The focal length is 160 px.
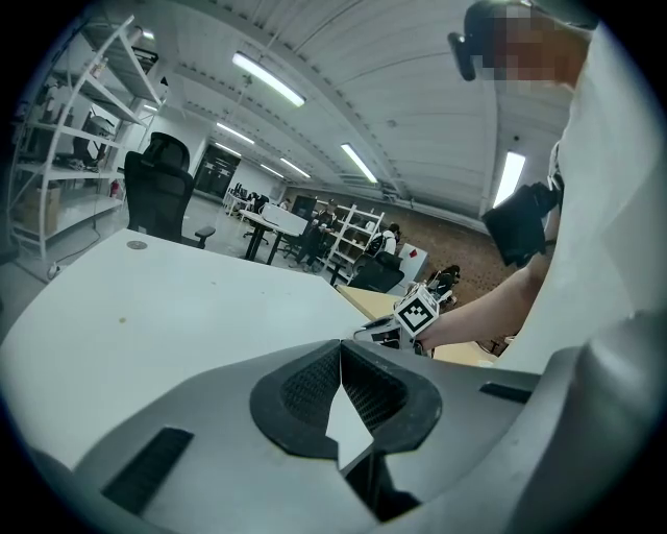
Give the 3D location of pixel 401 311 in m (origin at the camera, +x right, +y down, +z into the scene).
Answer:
(0.130, 0.092, 0.295)

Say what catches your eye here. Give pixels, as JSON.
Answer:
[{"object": "black office chair", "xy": [158, 192]}]

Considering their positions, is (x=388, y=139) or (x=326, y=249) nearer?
(x=388, y=139)

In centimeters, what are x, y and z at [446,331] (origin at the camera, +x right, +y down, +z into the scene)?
(22.4, 13.4, 26.9)

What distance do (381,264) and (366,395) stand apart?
66.29 inches

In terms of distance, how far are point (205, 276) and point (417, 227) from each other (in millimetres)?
3990

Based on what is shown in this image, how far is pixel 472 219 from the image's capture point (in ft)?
8.435

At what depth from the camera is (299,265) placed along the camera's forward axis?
3522 mm

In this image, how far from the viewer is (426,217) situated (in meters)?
3.396

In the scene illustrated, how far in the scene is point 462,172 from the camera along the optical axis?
1.920m

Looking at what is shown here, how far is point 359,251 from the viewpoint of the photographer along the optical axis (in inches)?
157.49

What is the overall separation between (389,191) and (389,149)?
4.580ft

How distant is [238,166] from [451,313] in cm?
680.8

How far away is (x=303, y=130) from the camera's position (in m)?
2.798

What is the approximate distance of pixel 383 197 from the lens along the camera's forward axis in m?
4.012

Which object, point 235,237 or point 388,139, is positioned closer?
point 388,139

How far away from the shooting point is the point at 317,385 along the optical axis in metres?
0.078

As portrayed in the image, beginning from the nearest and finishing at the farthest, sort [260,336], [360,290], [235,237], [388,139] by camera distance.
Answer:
1. [260,336]
2. [360,290]
3. [388,139]
4. [235,237]
